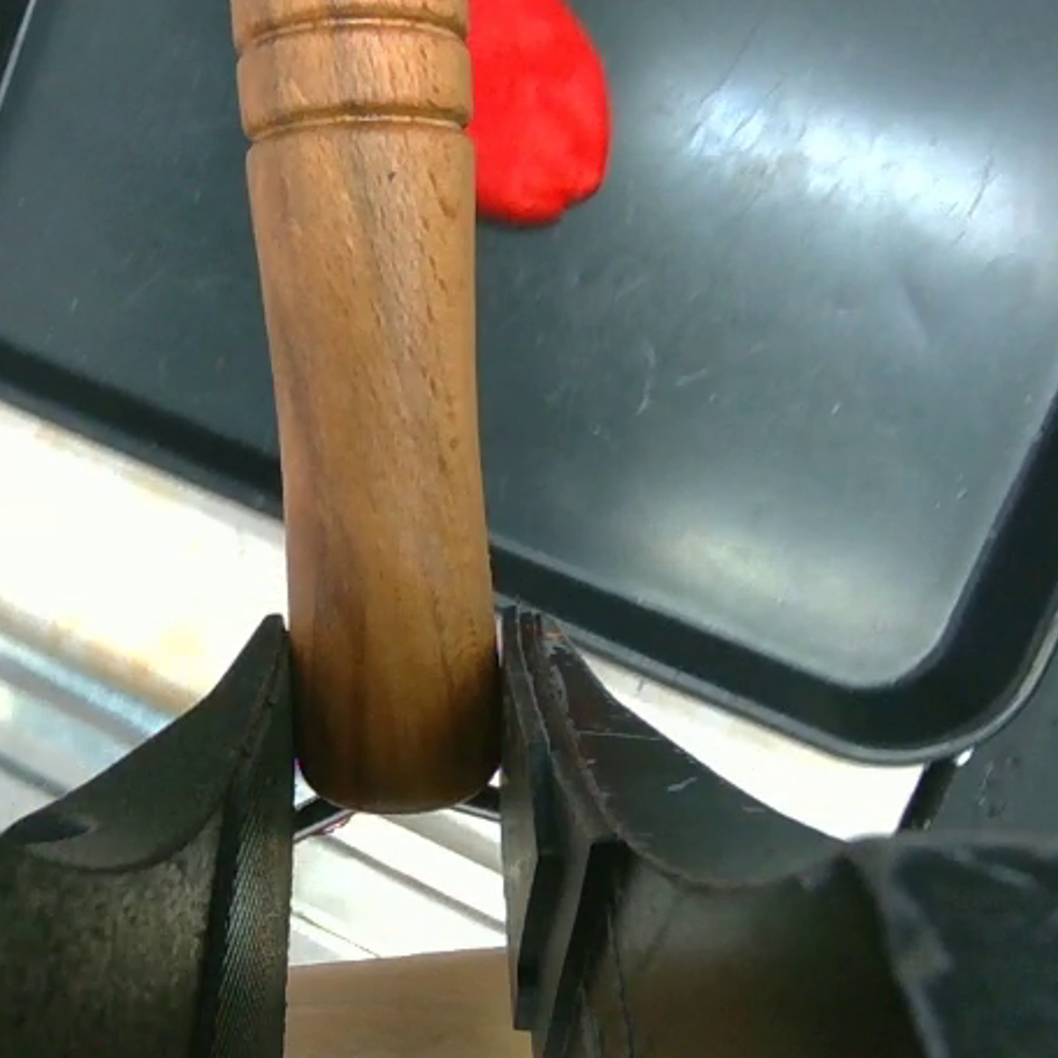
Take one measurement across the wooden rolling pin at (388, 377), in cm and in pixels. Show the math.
True size ~ 2.4 cm
Endpoints: (274, 384), (473, 373)
Size in pixels = sqrt((473 - 274)**2 + (384 - 373)**2) = 199 px
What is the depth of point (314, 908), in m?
0.29
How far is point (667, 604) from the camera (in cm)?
27.8
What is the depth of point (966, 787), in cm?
26.7
